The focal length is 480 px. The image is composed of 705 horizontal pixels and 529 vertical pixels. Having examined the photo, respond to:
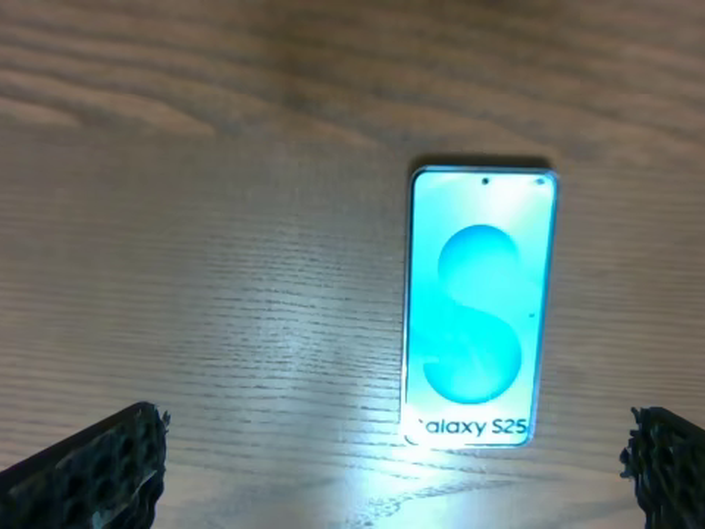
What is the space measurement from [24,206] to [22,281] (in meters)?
0.036

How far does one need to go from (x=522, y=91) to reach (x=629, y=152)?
0.200 feet

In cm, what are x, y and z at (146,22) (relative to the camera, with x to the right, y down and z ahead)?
(-8.8, -10.3, 21.2)

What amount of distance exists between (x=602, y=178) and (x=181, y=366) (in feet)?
0.753

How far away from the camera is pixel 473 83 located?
0.213 meters

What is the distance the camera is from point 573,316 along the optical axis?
0.238m

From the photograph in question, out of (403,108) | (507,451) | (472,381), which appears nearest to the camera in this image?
(403,108)

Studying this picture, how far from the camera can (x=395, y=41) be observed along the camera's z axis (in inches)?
8.27

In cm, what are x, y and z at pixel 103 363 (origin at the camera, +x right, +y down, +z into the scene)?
(-12.4, 5.0, 25.0)

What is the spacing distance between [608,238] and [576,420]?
0.103 meters

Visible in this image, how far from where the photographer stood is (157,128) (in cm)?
22.2

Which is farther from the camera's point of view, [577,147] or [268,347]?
[268,347]

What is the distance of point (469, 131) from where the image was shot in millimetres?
218

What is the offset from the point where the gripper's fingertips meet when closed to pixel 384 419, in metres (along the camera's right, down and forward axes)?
(0.009, 0.049, 0.160)

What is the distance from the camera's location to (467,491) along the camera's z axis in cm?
26.5

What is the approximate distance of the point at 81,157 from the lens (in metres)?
0.226

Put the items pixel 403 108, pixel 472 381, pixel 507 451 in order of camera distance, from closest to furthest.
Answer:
1. pixel 403 108
2. pixel 472 381
3. pixel 507 451

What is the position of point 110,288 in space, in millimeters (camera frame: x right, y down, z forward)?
(-116, 12, 241)

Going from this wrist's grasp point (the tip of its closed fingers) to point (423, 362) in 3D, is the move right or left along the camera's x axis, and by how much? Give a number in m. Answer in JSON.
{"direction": "right", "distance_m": 0.028}

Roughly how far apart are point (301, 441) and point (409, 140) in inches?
6.54

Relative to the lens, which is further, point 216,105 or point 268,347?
point 268,347

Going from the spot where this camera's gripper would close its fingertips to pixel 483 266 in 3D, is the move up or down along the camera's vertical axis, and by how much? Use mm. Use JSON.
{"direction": "up", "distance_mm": 33}

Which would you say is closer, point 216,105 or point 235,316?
point 216,105

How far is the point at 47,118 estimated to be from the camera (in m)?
0.223

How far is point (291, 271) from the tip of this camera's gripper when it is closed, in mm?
149

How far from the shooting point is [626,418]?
0.825 ft

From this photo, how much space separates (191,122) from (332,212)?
74mm
